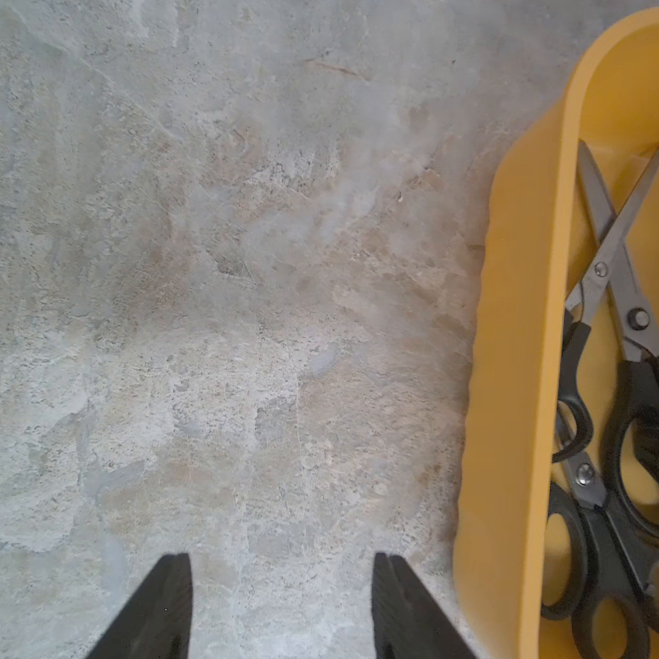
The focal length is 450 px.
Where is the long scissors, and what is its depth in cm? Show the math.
Pixel: (616, 562)
Opposite edges: (551, 618), (639, 535)
Apparent size = √((639 - 551)² + (618 - 535)²) = 121 px
True size ≈ 5.1 cm
Distance = focal length · true size / apparent size = 450 · 5.1 / 121 = 19.0 cm
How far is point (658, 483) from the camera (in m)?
0.195
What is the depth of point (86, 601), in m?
0.174
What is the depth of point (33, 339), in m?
0.182
